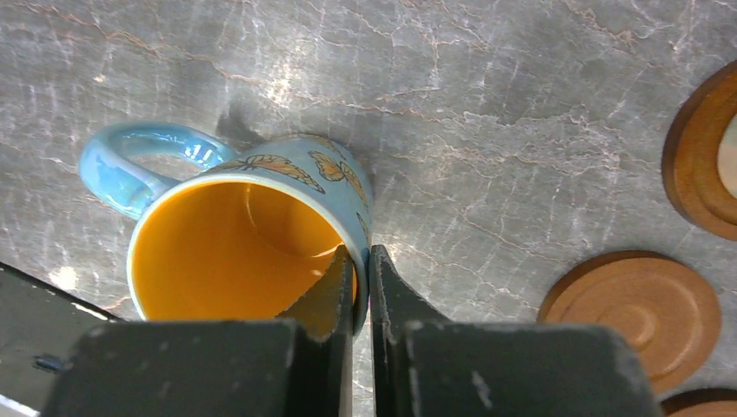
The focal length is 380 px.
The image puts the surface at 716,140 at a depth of 8.0 inches.
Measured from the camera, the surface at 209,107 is 9.0 inches away.
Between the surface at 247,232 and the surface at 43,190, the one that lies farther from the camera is the surface at 43,190.
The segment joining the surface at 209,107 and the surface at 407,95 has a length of 4.7 inches.
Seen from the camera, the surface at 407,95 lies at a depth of 8.6 inches.
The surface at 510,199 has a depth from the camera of 9.1 inches.
